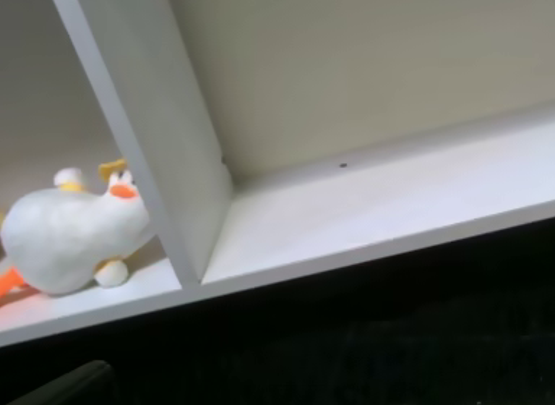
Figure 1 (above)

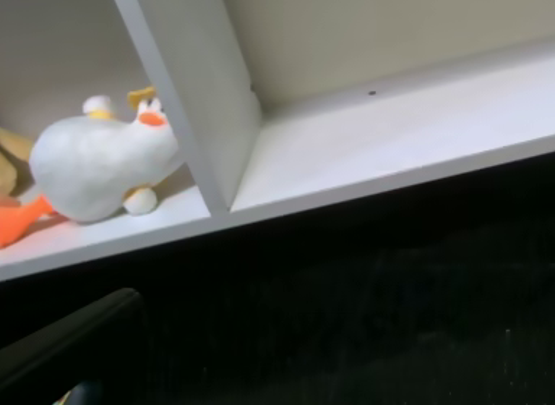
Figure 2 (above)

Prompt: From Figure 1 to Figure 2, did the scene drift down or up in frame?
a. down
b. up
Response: b. up

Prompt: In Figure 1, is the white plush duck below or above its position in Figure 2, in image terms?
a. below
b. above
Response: a. below

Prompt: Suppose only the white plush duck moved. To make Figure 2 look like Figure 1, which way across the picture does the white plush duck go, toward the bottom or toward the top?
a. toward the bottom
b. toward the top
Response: a. toward the bottom

